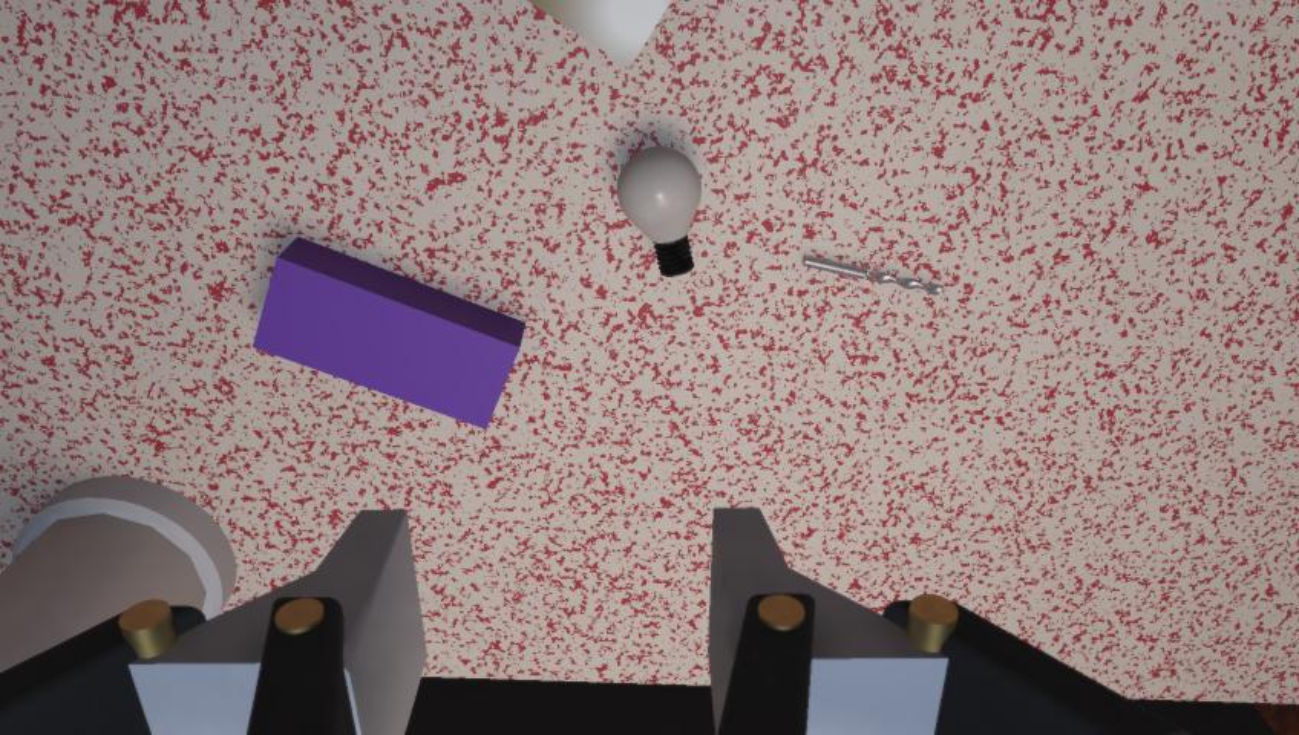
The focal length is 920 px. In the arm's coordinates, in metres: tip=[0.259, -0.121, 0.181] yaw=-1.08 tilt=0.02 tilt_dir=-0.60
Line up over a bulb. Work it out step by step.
Bulb: at (662, 202)
Where the gripper would land: (604, 141)
Error right in the image ≈ 0.021 m
Error up in the image ≈ -0.014 m
Image right, in the arm's axes = (cos(yaw), sin(yaw)) = (cos(-1.08), sin(-1.08)) = (0.471, -0.882)
Image up, in the arm's axes = (-sin(yaw), cos(yaw)) = (0.882, 0.471)
Move = error right × image right + error up × image up = 0.021 × (0.471, -0.882) + (-0.014) × (0.882, 0.471) = (-0.002, -0.025) m
Goal = tip + move = (0.259, -0.121) + (-0.002, -0.025) = (0.257, -0.146) m
Length of the move = √((-0.002)² + (-0.025)²) = 0.025 m
Lined up before the move (within 0.02 m)? 0.025 ≥ 0.02, so no
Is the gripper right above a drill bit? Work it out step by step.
Drill bit: at (866, 273)
Where the gripper would land: (604, 141)
Error right in the image ≈ 0.104 m
Error up in the image ≈ -0.051 m
Image right, in the arm's axes = (cos(yaw), sin(yaw)) = (cos(-1.08), sin(-1.08)) = (0.471, -0.882)
Image up, in the arm's axes = (-sin(yaw), cos(yaw)) = (0.882, 0.471)
Move = error right × image right + error up × image up = 0.104 × (0.471, -0.882) + (-0.051) × (0.882, 0.471) = (0.004, -0.116) m
Goal = tip + move = (0.259, -0.121) + (0.004, -0.116) = (0.263, -0.237) m
Length of the move = √(0.004² + (-0.116)²) = 0.116 m
Lined up (within 0.02 m)? 0.116 ≥ 0.02, so no
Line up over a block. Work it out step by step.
Block: at (388, 333)
Where the gripper would land: (604, 141)
Error right in the image ≈ -0.083 m
Error up in the image ≈ -0.067 m
Image right, in the arm's axes = (cos(yaw), sin(yaw)) = (cos(-1.08), sin(-1.08)) = (0.471, -0.882)
Image up, in the arm's axes = (-sin(yaw), cos(yaw)) = (0.882, 0.471)
Move = error right × image right + error up × image up = -0.083 × (0.471, -0.882) + (-0.067) × (0.882, 0.471) = (-0.098, 0.042) m
Goal = tip + move = (0.259, -0.121) + (-0.098, 0.042) = (0.161, -0.079) m
Length of the move = √((-0.098)² + 0.042²) = 0.107 m
Lined up before the move (within 0.02 m)? 0.107 ≥ 0.02, so no
